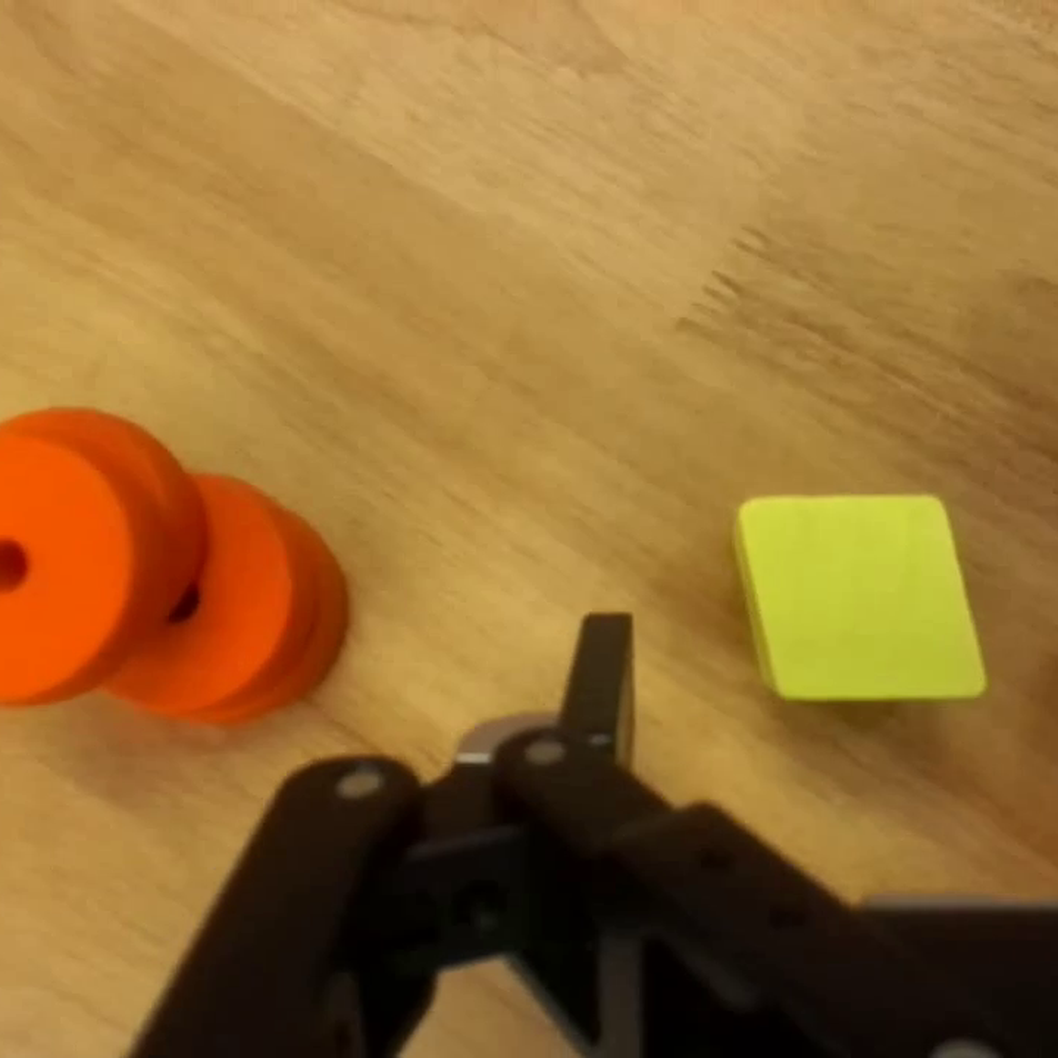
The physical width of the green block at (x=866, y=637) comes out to 3.0 cm.
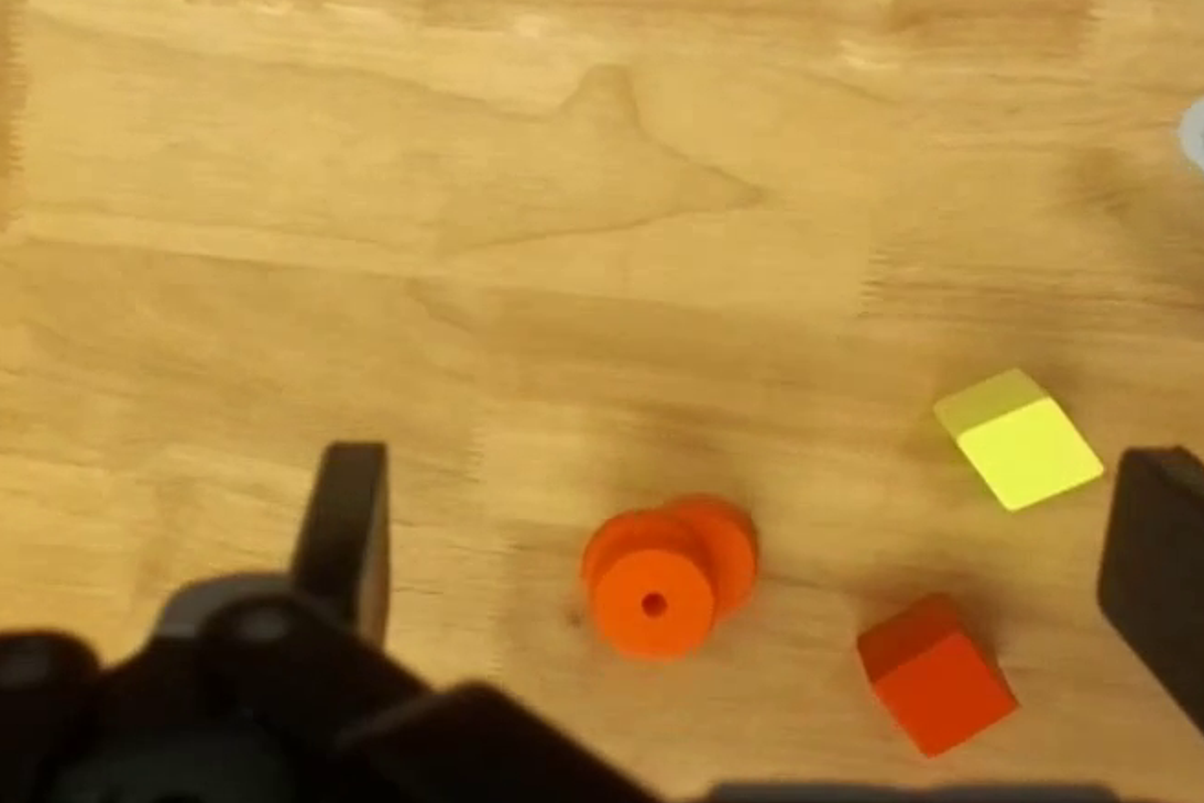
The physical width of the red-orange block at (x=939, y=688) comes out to 3.2 cm.
